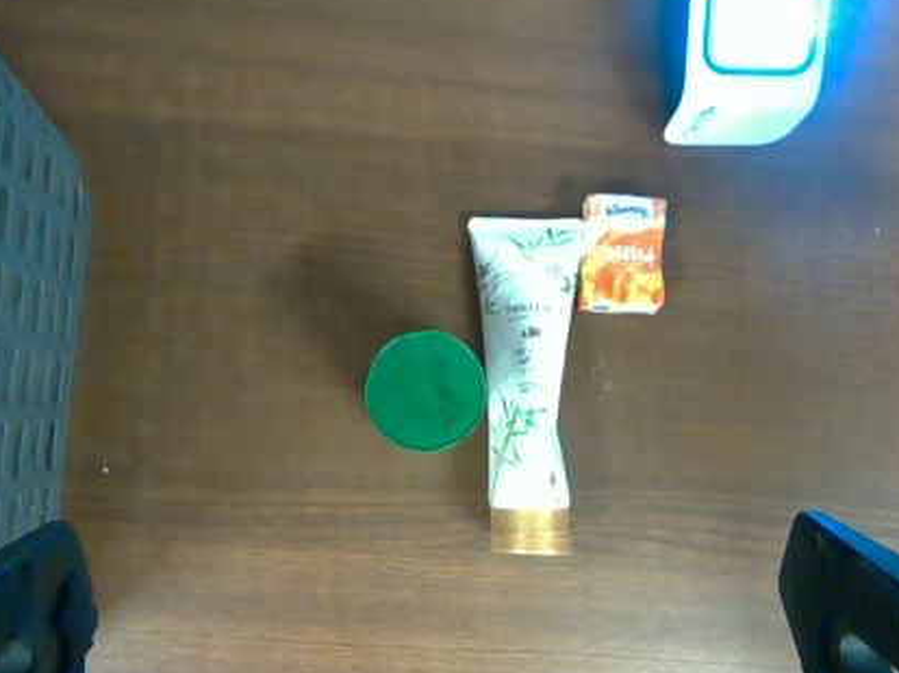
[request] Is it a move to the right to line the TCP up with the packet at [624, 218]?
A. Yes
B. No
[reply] A
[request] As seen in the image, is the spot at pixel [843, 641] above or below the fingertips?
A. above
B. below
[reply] B
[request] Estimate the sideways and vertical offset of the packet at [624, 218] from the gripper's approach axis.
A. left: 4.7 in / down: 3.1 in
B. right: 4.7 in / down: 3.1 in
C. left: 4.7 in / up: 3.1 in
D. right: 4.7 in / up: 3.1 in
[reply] B
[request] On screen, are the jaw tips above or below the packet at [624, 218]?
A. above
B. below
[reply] B
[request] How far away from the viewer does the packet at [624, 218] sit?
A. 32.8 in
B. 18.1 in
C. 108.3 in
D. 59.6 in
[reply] B
